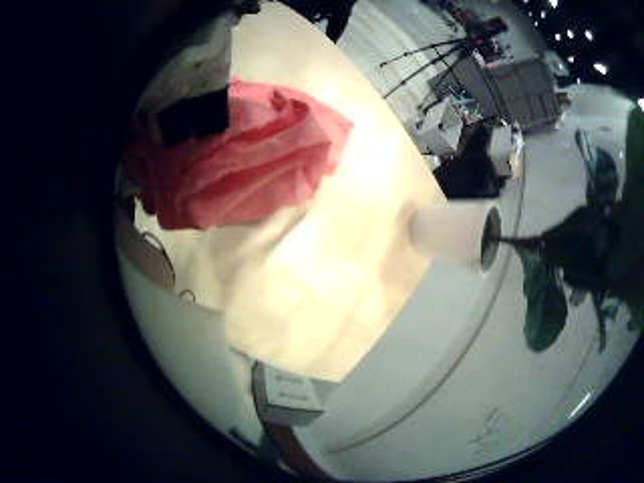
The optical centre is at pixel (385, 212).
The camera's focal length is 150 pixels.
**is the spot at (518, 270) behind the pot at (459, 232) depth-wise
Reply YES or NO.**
YES.

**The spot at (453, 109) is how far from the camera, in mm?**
Approx. 1154 mm.

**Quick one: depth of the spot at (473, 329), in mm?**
Approx. 555 mm.

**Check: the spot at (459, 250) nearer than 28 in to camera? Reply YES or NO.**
YES.

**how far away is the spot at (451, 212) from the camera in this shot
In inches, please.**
Approx. 14.2 in.

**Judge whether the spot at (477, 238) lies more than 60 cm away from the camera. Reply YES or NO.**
NO.

